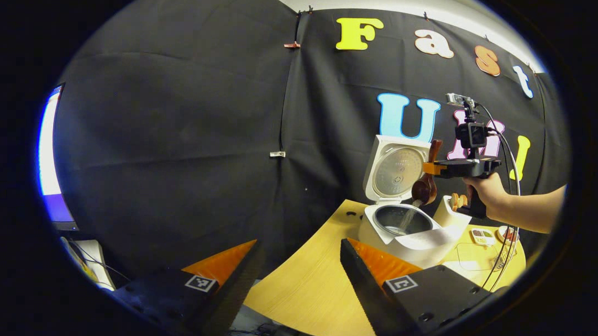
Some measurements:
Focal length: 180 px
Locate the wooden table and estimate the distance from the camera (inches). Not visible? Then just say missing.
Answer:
(310, 285), 14.6 in
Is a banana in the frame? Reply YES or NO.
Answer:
NO
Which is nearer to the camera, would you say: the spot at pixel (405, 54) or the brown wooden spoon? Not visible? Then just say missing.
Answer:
the brown wooden spoon
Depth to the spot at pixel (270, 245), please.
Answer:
roughly 43.1 in
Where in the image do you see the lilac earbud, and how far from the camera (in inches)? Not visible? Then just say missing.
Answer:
missing
